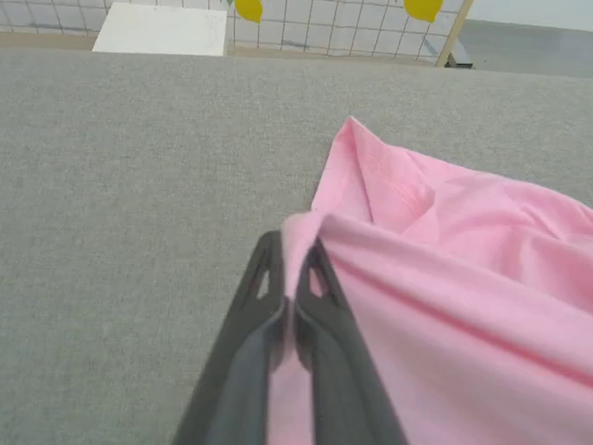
Q1. Find the distance between the spot at (430, 36) and the camera.
a: 48.5 cm
b: 80.0 cm
A1. b

Q2. the spot at (423, 73) or the spot at (154, 401) nearer to camera
a: the spot at (154, 401)
b: the spot at (423, 73)
A2. a

Q3. When you look at this photo, can you tell me which of the two, the spot at (538, 144) or the spot at (427, 19), is positioned farther away from the camera that took it?
a: the spot at (427, 19)
b: the spot at (538, 144)
A3. a

